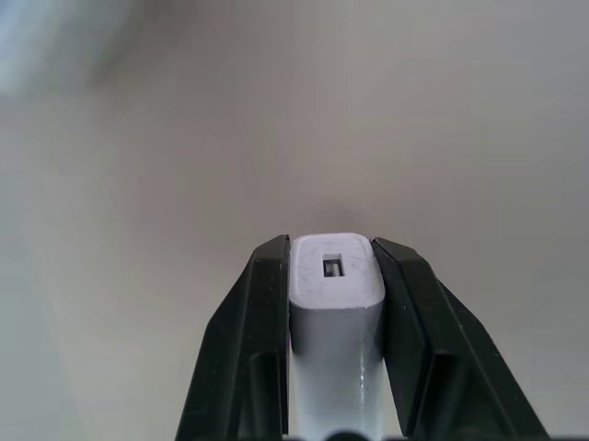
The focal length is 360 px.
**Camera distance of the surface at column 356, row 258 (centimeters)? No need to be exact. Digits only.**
9

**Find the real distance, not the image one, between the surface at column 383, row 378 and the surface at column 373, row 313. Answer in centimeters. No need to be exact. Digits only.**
2

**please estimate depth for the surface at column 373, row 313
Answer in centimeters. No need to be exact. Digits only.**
8

